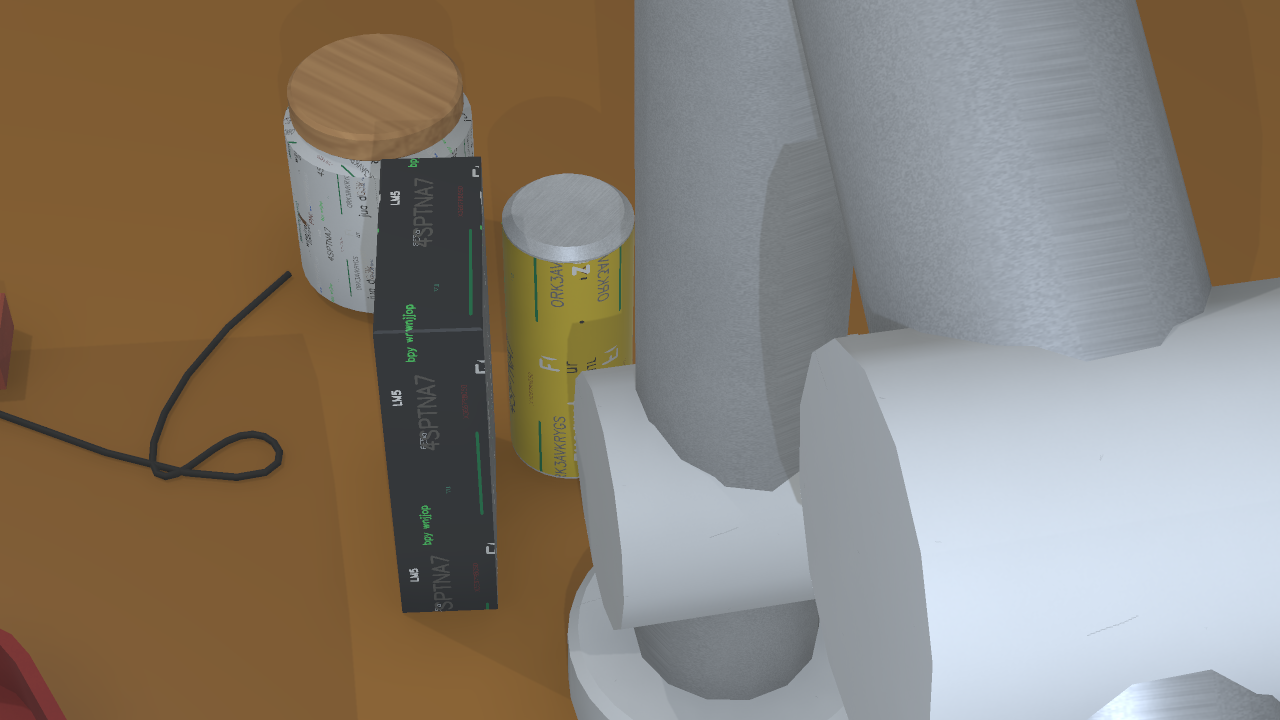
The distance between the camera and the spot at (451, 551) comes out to 32.1 in.
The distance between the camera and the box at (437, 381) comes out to 29.5 in.
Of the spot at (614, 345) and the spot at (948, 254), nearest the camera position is the spot at (948, 254).
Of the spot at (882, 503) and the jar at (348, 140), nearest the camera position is the spot at (882, 503).
